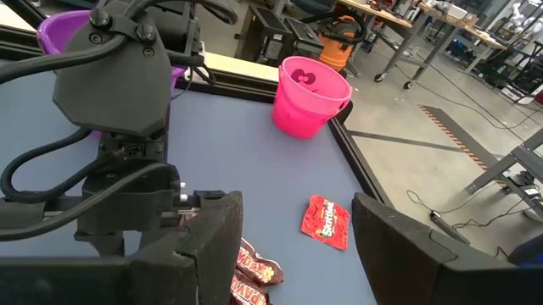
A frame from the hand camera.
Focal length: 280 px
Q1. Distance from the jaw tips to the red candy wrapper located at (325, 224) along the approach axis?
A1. 25.9 cm.

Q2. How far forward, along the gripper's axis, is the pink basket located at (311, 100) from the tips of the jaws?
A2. 39.3 cm.

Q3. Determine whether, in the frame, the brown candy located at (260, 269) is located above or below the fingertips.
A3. Below.

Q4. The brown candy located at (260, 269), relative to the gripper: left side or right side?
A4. Left.

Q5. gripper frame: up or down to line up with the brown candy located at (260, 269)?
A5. Down.

